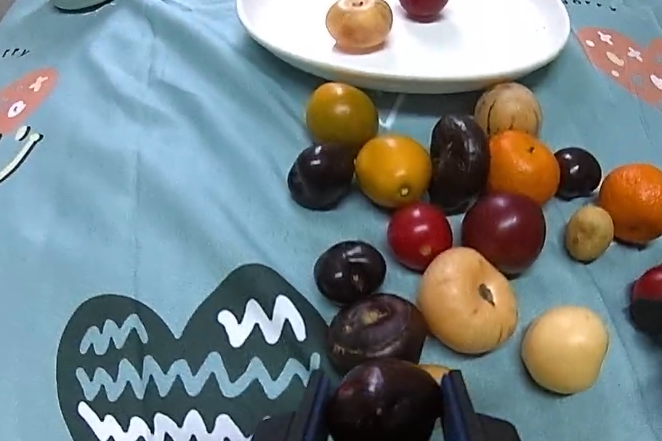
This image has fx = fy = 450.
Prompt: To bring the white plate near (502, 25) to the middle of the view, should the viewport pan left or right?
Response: Right.

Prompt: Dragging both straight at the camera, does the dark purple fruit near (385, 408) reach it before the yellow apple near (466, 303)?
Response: Yes.

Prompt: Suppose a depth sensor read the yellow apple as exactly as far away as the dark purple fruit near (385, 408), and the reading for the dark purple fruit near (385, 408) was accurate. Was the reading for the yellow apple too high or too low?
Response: Too low.

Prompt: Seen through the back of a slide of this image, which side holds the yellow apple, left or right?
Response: Left.

